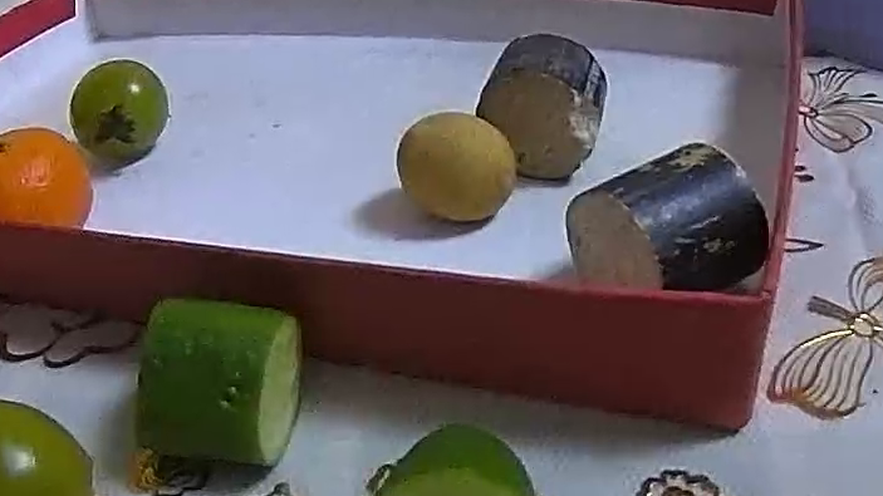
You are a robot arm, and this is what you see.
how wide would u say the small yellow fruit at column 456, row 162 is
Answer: 3.2 centimetres.
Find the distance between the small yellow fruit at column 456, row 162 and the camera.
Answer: 23.8 centimetres.
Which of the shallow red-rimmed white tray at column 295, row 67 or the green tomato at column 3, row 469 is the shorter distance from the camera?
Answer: The green tomato.
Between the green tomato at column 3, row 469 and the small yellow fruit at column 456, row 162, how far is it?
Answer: 13.4 centimetres.
